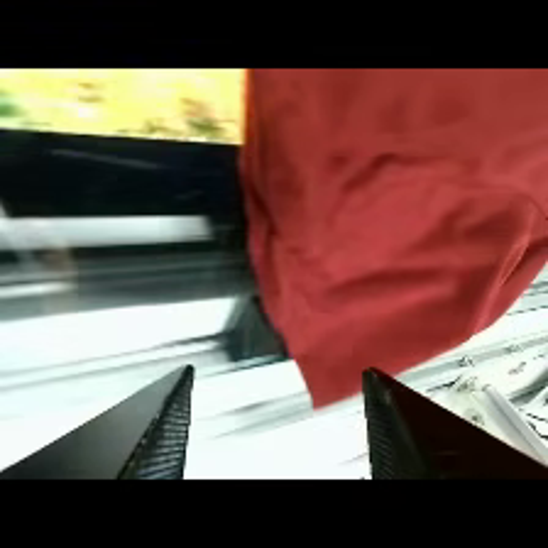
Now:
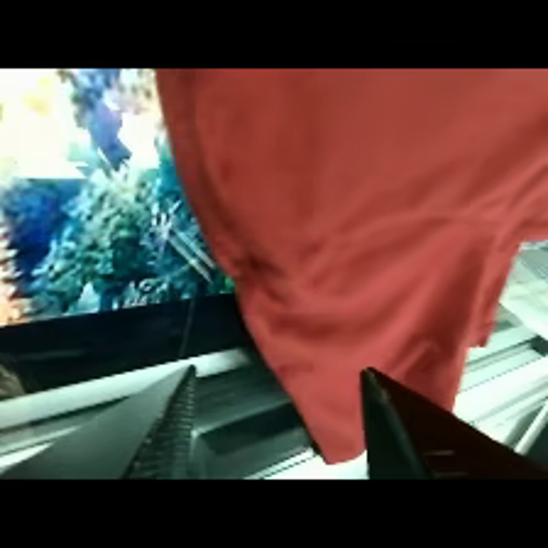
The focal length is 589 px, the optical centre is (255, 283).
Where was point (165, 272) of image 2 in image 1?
moved
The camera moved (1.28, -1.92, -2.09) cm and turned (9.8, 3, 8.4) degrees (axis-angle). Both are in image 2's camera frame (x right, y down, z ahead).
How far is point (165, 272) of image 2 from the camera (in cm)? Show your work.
In image 1: it moved, so can't triangulate
Estimated depth: about 21.4 cm
